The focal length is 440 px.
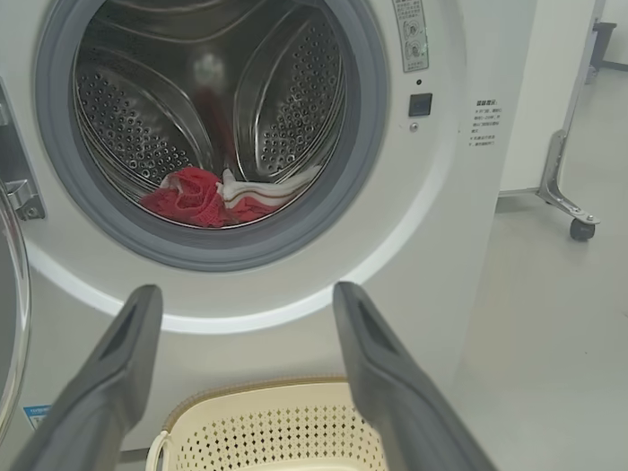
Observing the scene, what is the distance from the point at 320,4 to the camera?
0.38 metres

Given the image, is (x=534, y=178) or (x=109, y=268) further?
(x=534, y=178)

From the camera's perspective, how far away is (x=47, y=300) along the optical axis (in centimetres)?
40.3

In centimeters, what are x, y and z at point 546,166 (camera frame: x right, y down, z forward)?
(56.6, -16.9, 117.7)

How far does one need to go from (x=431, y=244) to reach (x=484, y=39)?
19.3cm

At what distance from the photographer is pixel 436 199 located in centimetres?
44.8

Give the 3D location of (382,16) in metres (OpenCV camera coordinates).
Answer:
(0.055, -0.178, 0.371)

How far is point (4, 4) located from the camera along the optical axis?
288 millimetres

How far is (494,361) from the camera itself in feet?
2.84

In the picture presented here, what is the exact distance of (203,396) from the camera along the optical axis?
49.2 centimetres

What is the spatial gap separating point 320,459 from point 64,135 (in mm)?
470

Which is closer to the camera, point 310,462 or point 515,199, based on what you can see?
point 310,462

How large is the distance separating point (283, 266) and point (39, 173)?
0.831ft

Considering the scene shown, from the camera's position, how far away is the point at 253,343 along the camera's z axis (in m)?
0.49

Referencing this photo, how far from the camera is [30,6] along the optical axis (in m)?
0.29

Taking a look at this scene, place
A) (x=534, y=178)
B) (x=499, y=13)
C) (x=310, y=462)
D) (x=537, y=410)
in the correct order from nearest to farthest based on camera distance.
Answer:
(x=499, y=13) < (x=310, y=462) < (x=537, y=410) < (x=534, y=178)

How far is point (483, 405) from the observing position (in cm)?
76.4

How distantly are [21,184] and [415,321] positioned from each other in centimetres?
44.1

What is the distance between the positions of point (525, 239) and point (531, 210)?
4.31 inches

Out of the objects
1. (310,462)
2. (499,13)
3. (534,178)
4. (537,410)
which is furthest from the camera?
(534,178)

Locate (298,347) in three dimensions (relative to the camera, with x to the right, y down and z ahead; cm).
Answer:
(-1.8, 13.1, 51.3)

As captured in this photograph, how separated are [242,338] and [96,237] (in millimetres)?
195

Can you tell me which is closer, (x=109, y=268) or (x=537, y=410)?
(x=109, y=268)
